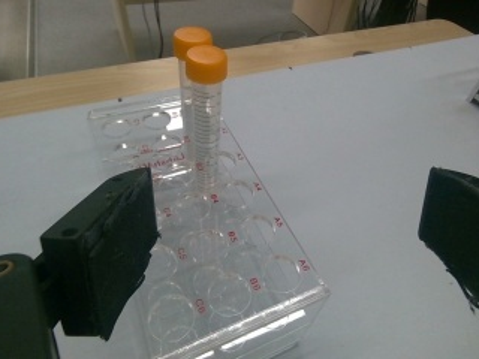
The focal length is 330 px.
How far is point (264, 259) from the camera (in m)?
0.146
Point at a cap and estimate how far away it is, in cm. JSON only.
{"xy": [207, 59], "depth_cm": 15.8}
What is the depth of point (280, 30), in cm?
203.2
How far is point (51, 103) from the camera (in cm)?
34.7
